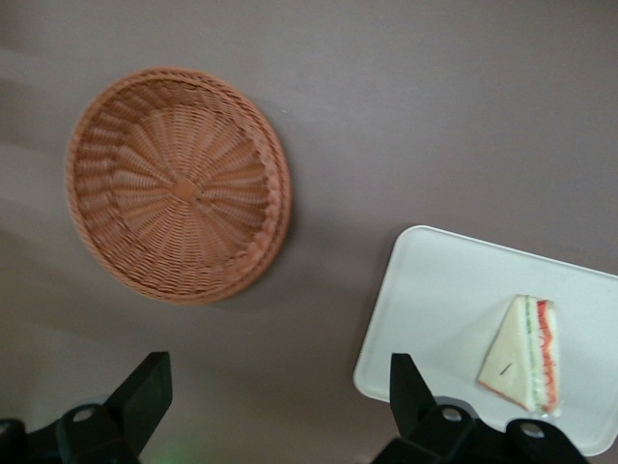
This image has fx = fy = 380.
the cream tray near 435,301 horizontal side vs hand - Right.
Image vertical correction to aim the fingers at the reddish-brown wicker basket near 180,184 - Up.
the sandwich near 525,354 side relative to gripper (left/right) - Right.
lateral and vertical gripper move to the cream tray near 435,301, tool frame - Right by 184 mm and down by 92 mm.
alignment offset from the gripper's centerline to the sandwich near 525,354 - Right by 280 mm and down by 142 mm.
